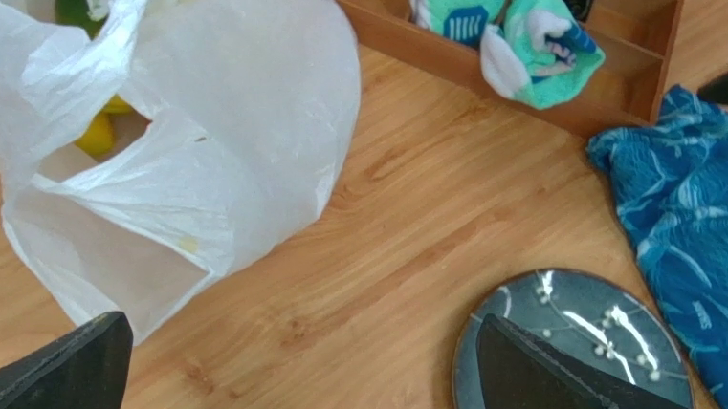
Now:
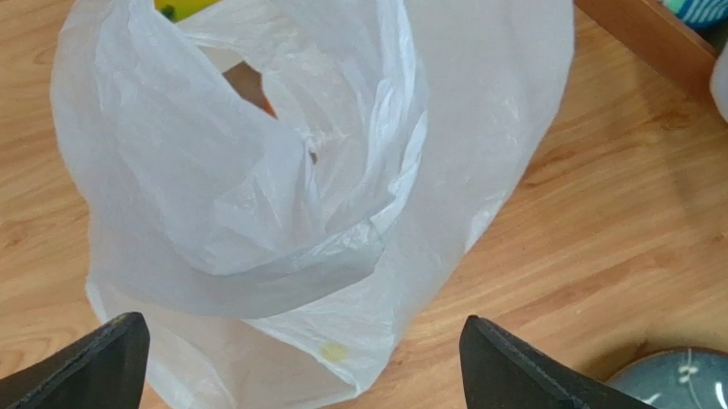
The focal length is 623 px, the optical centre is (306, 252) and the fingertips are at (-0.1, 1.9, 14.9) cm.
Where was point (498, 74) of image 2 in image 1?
[304, 83]
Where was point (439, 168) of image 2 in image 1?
[270, 148]
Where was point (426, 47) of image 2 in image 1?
[240, 68]
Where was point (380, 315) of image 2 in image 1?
[215, 210]
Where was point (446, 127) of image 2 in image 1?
[269, 120]
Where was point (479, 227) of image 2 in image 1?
[324, 197]
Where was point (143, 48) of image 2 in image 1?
out of view
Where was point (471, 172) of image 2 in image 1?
[298, 150]
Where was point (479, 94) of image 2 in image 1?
[292, 97]
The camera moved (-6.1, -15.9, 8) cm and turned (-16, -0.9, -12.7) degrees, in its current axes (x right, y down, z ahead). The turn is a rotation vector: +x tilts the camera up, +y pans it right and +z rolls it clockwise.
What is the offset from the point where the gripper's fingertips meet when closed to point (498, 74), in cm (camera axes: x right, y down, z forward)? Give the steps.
In image 1: (304, 83)
Lens distortion: small
Corrected for the turn = (304, 83) rotated by (16, 0.9, 12.7) degrees = (377, -118)
Parallax in y = -118 - 74 = -192 px
Pixels from centre = -118 - 252 = -370 px
Depth = (focal length · move down - pixels from centre · move ahead) / parallax = (623 · (-15.9) - (-370) · 8) / (-192) = (-9905.7 - (-2960)) / (-192) = -6945.7 / (-192) = 36.2 cm
Right of the camera ≈ 11.3 cm
Down from the camera ≈ -10.4 cm
From the fingertips = (right, down, depth) - fingertips = (11.3, -10.4, 36.2) - (-0.1, 1.9, 14.9) = (11.4, -12.3, 21.3) cm
If I closed now, would that point be between the fingertips? no
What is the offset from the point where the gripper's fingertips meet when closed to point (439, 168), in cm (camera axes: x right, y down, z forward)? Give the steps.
In image 1: (270, 148)
Lens distortion: small
Corrected for the turn = (270, 148) rotated by (16, 0.9, 12.7) degrees = (323, -48)
Parallax in y = -48 - 168 = -216 px
Pixels from centre = -48 - 252 = -300 px
Depth = (focal length · move down - pixels from centre · move ahead) / parallax = (623 · (-15.9) - (-300) · 8) / (-216) = (-9905.7 - (-2400)) / (-216) = -7505.7 / (-216) = 34.7 cm
Right of the camera = (x - centre x) · depth / focal length = (439 - 306) · 34.7 / 623 = 7.4 cm
Down from the camera = (y - centre y) · depth / focal length = (168 - 252) · 34.7 / 623 = -4.7 cm
From the fingertips = (right, down, depth) - fingertips = (7.4, -4.7, 34.7) - (-0.1, 1.9, 14.9) = (7.5, -6.6, 19.8) cm
If I closed now, would that point be between the fingertips? no
